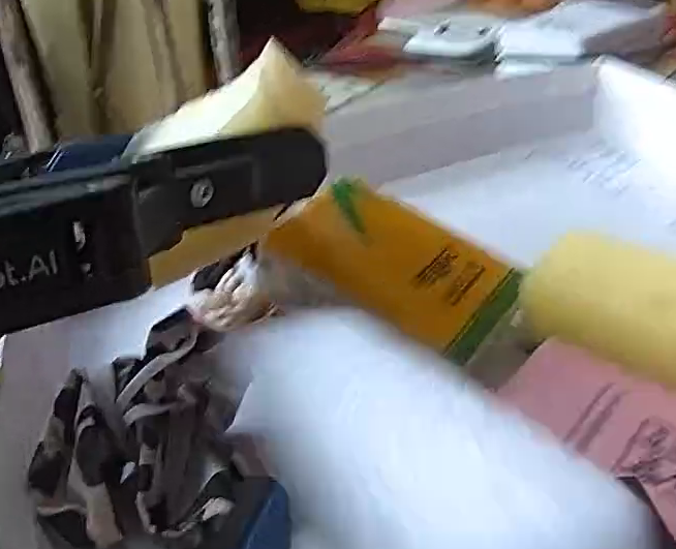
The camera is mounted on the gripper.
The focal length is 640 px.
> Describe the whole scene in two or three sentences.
A black gripper reaches in from the left over a shallow white box holding assorted items. Among them are an orange packet with green details, a pink item with dark printing, a rounded yellow object and a bunched-up patterned cloth, with a blurred white object in the foreground. More items, including some white ones, lie on a surface behind the box.
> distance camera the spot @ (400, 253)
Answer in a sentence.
The spot @ (400, 253) sits 7.3 inches from the camera.
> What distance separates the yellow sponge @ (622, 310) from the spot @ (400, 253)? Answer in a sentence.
The 3D distance between the yellow sponge @ (622, 310) and the spot @ (400, 253) comes to 2.6 inches.
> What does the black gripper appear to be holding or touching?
A pale yellow object
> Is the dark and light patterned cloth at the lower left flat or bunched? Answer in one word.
Bunched
